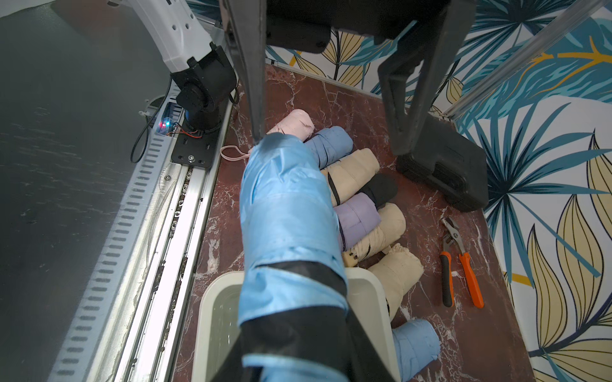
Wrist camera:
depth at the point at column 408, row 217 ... 52.2 cm.
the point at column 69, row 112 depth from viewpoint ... 37.6 cm.
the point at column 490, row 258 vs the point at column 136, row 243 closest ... The point at column 136, row 243.
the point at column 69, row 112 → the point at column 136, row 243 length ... 25.6 cm.
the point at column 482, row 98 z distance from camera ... 69.5 cm.
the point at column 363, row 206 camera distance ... 39.3 cm.
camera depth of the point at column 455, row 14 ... 11.6 cm.
